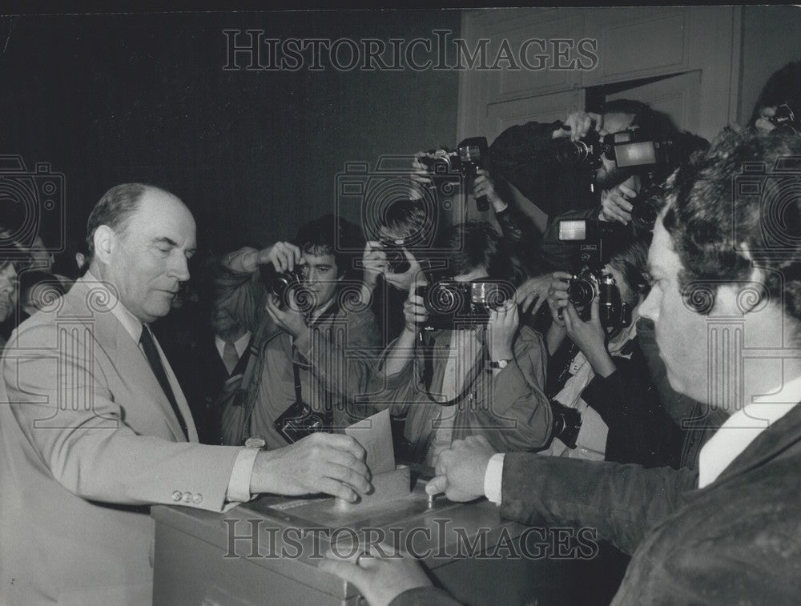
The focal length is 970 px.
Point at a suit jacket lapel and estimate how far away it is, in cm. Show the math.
Location: (130, 358)
Opposite edges: (74, 286), (197, 439)
Size in pixels = √((197 - 74)² + (439 - 286)²) = 196 px
Real size ≈ 37.4 cm
Distance from the camera = focal length · real size / size in pixels = 970 · 37.4 / 196 = 185.1 cm
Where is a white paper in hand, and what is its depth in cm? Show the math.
Location: (376, 441)
Opposite edges: (368, 417), (384, 471)
Size in pixels = √((384 - 368)² + (471 - 417)²) = 56 px
Real size ≈ 9.1 cm
Distance from the camera = focal length · real size / size in pixels = 970 · 9.1 / 56 = 157.6 cm
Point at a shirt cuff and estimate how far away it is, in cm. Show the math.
Location: (241, 475)
Opposite edges: (235, 502), (248, 448)
Size in pixels = √((248 - 235)² + (502 - 448)²) = 56 px
Real size ≈ 9.0 cm
Distance from the camera = focal length · real size / size in pixels = 970 · 9.0 / 56 = 155.9 cm
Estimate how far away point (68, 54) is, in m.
1.954
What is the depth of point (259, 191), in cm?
208.9
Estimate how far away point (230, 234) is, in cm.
206.9
